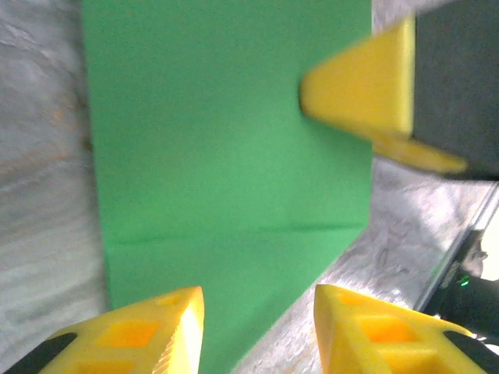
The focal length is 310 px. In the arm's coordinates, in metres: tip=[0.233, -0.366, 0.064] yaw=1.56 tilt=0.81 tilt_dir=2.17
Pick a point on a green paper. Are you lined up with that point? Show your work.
Green paper: at (208, 152)
Where the gripper would land if it went straight down: (199, 276)
Offset right in the picture: about 0.001 m
Offset up in the picture: about 0.048 m
Picture right, in the arm's axes = (cos(yaw), sin(yaw)) = (cos(1.56), sin(1.56)) = (0.011, 1.000)
Picture up, in the arm's axes = (-sin(yaw), cos(yaw)) = (-1.000, 0.011)
Move = offset right * picture right + offset up * picture up = 0.001 * (0.011, 1.000) + 0.048 * (-1.000, 0.011) = (-0.048, 0.002) m
Target = tip + move = (0.233, -0.366) + (-0.048, 0.002) = (0.185, -0.364) m
Length of the move = sqrt((-0.048)^2 + 0.002^2) = 0.048 m
Lined up (within 0.02 m)? 0.048 >= 0.02, so no
